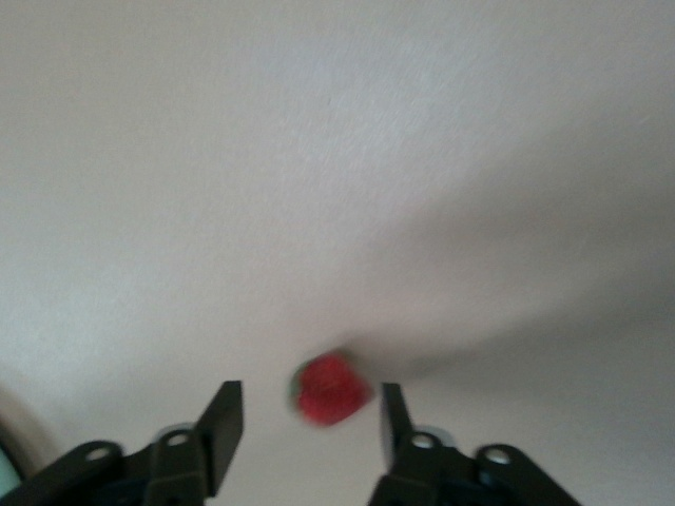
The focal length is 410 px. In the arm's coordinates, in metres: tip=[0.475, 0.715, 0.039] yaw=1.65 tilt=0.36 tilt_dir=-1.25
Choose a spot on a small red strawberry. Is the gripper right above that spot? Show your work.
Small red strawberry: at (329, 390)
Where the gripper would land: (345, 360)
Offset right in the picture ≈ -0.005 m
Offset up in the picture ≈ -0.013 m
Picture right, in the arm's axes = (cos(yaw), sin(yaw)) = (cos(1.65), sin(1.65)) = (-0.079, 0.997)
Picture up, in the arm's axes = (-sin(yaw), cos(yaw)) = (-0.997, -0.079)
Move = offset right * picture right + offset up * picture up = -0.005 * (-0.079, 0.997) + (-0.013) * (-0.997, -0.079) = (0.013, -0.004) m
Target = tip + move = (0.475, 0.715) + (0.013, -0.004) = (0.488, 0.711) m
Distance to move = sqrt(0.013^2 + (-0.004)^2) = 0.014 m
Lined up (within 0.02 m)? 0.014 < 0.02, so yes
